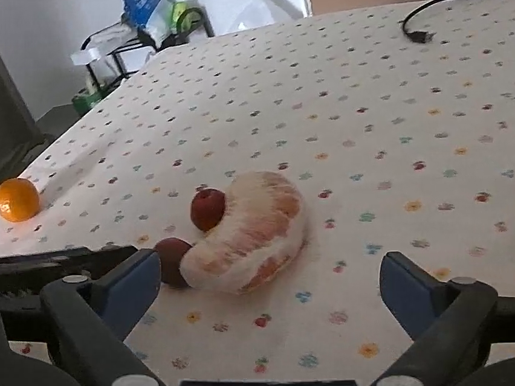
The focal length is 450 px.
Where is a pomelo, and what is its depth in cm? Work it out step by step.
Location: (249, 234)
Endpoints: (220, 221), (289, 264)
Span in pixels = √((289 − 220)² + (264 − 221)²) = 81 px
True span ≈ 3.9 cm
Distance = focal length × true span ÷ span in pixels = 450 × 3.9 ÷ 81 = 21.7 cm
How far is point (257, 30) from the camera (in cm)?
55.5
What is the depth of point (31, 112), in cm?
258.2
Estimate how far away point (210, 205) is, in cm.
25.5
